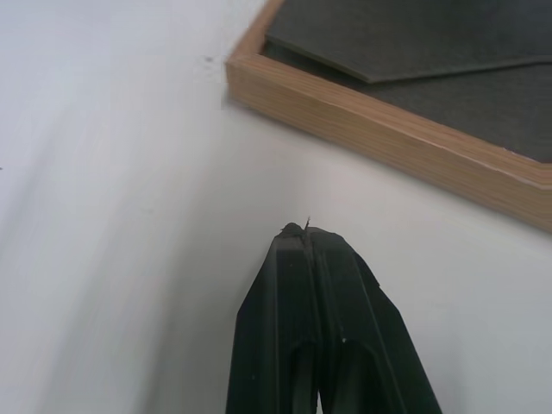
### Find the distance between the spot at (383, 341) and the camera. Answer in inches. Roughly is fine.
~2 in

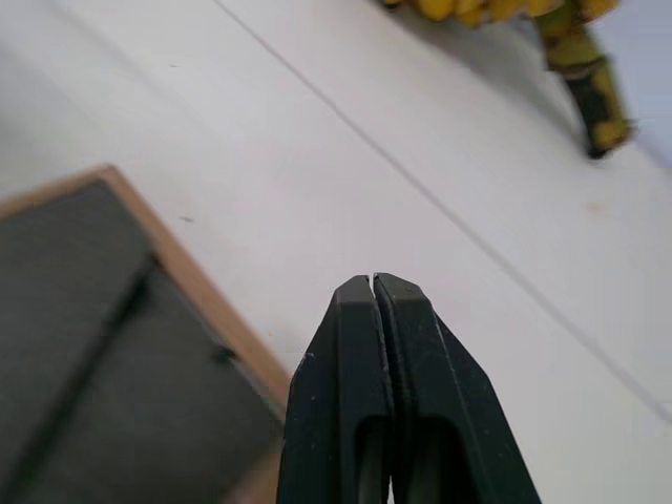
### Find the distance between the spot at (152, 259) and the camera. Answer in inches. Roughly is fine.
~6 in

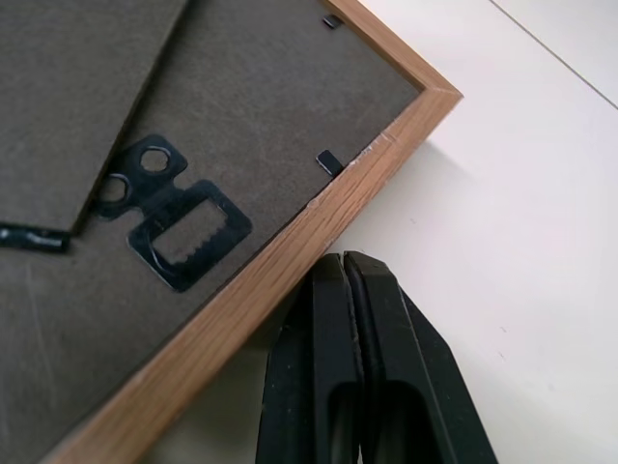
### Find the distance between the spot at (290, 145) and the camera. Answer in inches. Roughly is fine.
~4 in

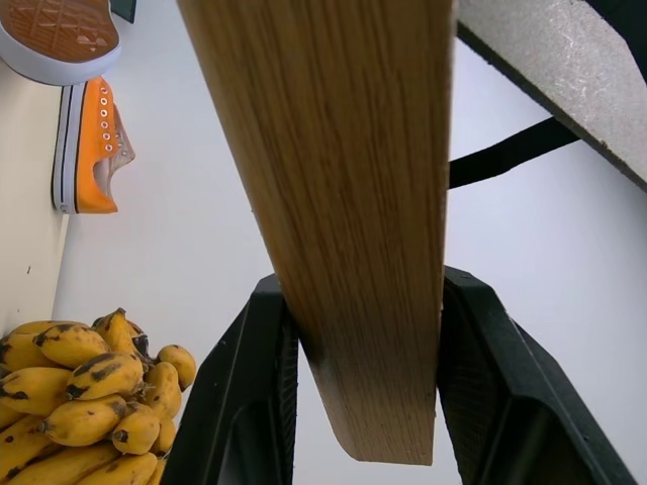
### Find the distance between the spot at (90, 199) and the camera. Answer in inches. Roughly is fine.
~20 in

